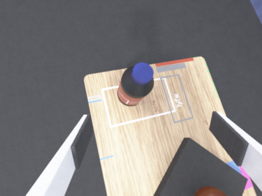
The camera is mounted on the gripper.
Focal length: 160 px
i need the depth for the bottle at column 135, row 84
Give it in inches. 9.0 inches
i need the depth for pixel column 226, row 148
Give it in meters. 0.088 meters
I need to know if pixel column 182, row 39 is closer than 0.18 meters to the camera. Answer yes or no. no
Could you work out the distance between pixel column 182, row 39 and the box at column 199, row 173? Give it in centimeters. 29.8 centimeters
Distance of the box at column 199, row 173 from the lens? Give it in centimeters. 28.3 centimeters
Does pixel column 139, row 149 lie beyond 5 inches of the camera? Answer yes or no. yes
